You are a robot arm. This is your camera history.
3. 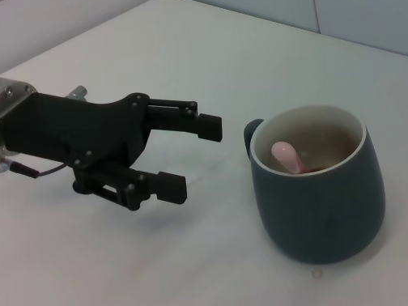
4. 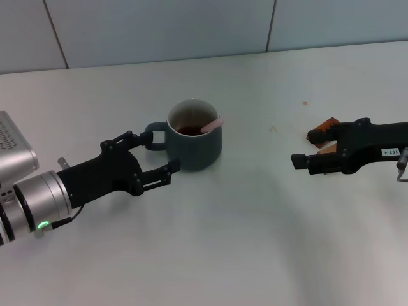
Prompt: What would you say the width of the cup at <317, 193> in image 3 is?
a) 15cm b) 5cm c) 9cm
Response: c) 9cm

